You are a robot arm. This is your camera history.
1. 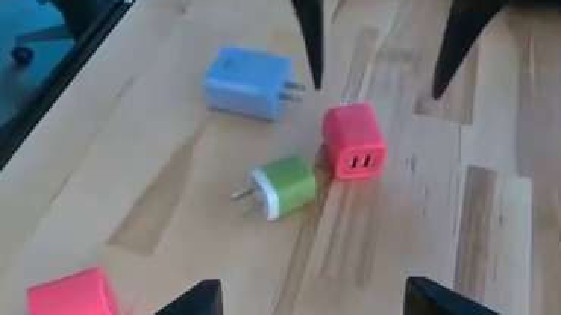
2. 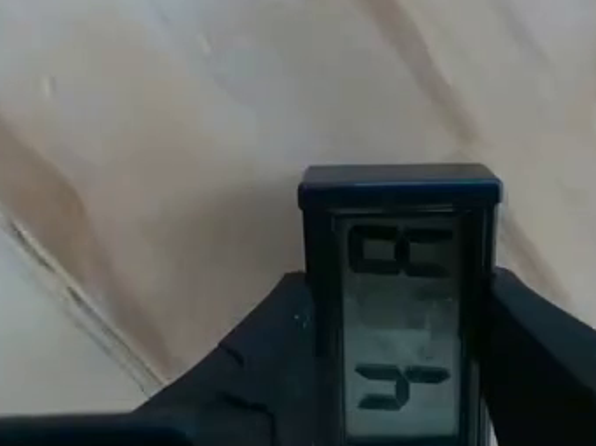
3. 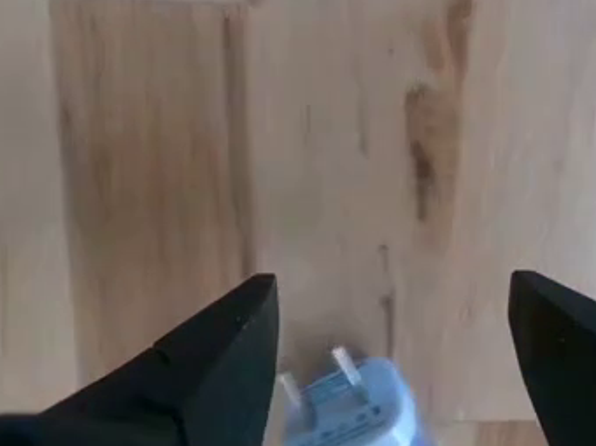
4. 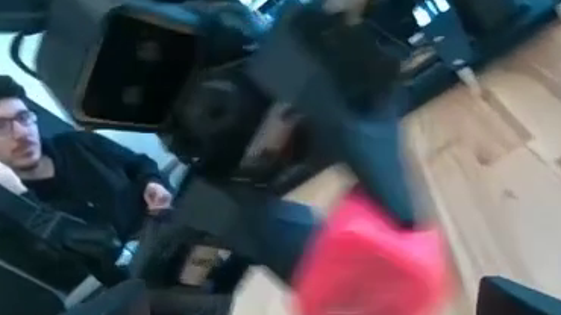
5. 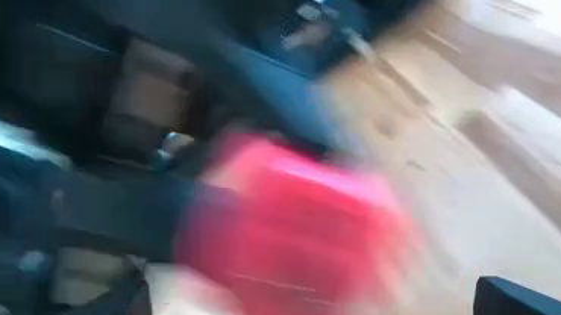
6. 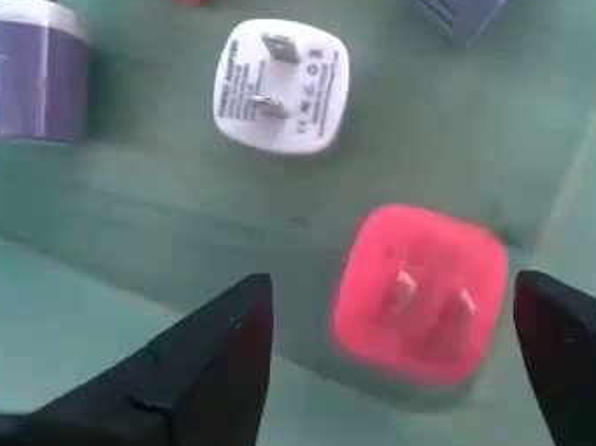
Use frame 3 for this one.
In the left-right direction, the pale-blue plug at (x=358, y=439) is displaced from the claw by 0.3 inches left.
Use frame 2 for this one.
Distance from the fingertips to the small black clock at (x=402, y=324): 0.4 inches.
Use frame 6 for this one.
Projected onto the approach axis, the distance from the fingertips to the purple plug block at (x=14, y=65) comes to 1.6 inches.
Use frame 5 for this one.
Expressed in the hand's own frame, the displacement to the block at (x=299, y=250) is 0.2 inches left, 0.7 inches up and 0.5 inches back.
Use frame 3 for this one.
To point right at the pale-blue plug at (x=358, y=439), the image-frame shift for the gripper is down.
